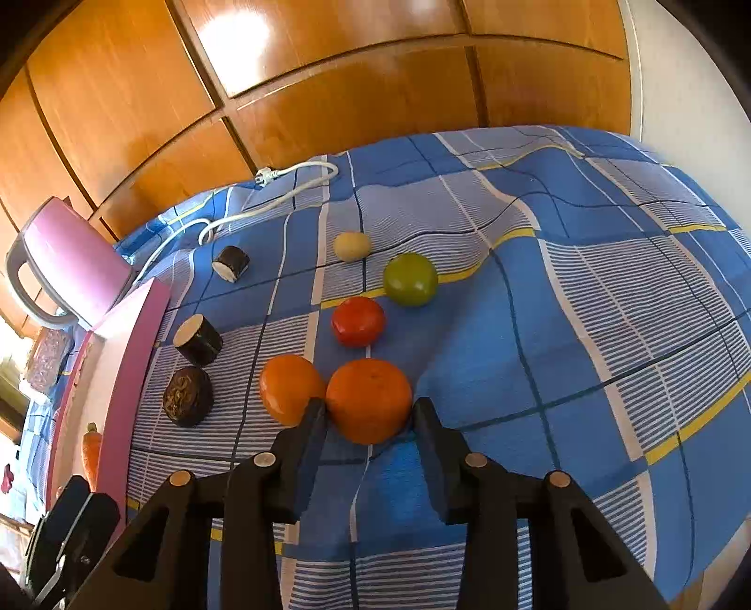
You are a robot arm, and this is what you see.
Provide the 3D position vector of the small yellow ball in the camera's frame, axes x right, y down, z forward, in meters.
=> (-0.013, -0.061, 0.213)
